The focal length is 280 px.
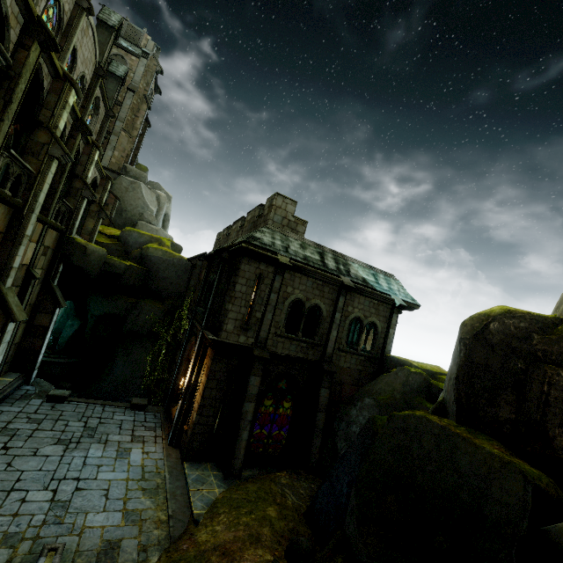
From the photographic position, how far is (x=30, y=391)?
14820 mm

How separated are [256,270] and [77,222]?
1196 cm

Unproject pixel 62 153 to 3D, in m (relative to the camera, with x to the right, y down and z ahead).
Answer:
(-8.72, -5.10, 11.23)

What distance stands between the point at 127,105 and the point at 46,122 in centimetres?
2458

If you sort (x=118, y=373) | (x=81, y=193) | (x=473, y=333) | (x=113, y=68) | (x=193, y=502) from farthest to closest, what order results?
(x=113, y=68) > (x=118, y=373) > (x=81, y=193) > (x=193, y=502) > (x=473, y=333)

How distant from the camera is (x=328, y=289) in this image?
14.5 m

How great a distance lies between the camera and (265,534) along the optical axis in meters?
8.26

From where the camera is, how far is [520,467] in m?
5.06

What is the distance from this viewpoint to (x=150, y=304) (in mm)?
22125

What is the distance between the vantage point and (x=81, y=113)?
21.5 metres

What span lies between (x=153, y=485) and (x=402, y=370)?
443 inches

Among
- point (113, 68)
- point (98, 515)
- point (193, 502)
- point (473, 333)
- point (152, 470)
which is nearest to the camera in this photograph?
point (473, 333)

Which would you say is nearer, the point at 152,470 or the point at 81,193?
the point at 152,470

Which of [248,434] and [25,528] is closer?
[25,528]

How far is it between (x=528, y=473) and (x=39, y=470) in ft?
45.5

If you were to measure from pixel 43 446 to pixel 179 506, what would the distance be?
6.00 meters

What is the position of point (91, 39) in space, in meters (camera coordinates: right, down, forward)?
(-13.35, -17.07, 19.83)

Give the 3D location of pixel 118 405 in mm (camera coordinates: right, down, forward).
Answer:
(-9157, 6985, 15797)

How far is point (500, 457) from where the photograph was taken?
5.43m

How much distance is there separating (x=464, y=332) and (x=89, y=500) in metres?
12.4

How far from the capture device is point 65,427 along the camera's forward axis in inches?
493

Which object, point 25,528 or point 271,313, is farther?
point 271,313

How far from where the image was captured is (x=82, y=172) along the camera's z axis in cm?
1650
